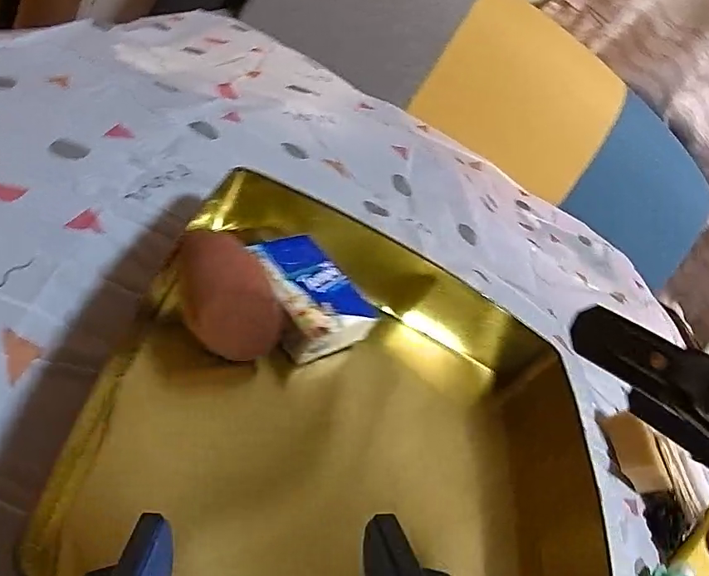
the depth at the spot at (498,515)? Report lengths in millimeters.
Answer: That's 289 millimeters.
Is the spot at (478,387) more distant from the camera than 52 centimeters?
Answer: nope
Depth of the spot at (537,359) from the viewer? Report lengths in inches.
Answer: The spot at (537,359) sits about 15.2 inches away.
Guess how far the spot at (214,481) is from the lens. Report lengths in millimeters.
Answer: The depth is 203 millimeters.
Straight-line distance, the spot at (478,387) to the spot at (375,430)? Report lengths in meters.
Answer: Close to 0.126 meters.
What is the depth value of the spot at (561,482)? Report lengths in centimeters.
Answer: Somewhere near 30.2 centimeters.
